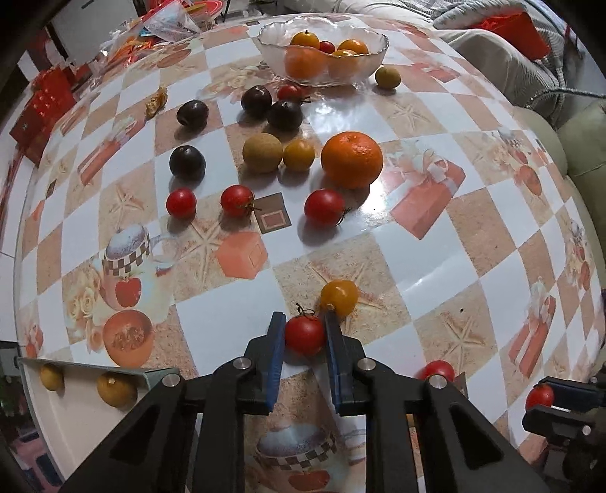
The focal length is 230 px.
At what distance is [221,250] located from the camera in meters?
0.139

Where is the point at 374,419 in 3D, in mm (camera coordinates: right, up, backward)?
(20, -47, -54)

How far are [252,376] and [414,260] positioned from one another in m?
0.118

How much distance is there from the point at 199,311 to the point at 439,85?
35.2cm

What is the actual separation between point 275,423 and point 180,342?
0.076 metres

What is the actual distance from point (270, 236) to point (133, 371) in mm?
114

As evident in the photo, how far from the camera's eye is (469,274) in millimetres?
138

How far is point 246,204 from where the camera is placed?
132 mm

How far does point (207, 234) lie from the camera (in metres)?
0.141

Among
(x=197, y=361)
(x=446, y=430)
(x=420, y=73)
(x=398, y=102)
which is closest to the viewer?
(x=446, y=430)

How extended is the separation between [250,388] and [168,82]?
1.053 ft

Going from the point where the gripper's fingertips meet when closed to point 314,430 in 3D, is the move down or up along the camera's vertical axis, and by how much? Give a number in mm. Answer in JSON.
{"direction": "down", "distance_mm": 67}

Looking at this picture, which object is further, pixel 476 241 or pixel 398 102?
pixel 398 102

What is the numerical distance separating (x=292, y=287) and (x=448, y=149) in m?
0.184

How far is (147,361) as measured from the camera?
0.118 meters

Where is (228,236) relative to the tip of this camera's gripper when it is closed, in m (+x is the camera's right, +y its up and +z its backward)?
(-0.048, 0.049, -0.011)

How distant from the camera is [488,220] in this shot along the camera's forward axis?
0.495 ft

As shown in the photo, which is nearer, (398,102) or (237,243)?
(237,243)

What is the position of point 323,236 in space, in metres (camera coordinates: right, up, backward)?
(0.011, 0.014, -0.143)

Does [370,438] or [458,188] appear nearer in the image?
[370,438]

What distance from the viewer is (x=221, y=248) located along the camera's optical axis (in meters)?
0.139

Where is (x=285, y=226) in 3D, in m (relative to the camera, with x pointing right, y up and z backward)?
(-0.012, 0.020, -0.144)

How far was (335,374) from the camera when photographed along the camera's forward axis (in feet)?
0.255

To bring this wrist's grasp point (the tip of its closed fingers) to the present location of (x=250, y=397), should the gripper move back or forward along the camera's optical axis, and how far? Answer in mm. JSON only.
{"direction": "back", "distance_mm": 63}

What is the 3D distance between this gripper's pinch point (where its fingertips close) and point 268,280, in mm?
31

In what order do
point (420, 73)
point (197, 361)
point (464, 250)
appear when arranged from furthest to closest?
point (420, 73), point (464, 250), point (197, 361)

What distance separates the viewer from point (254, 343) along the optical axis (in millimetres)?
96
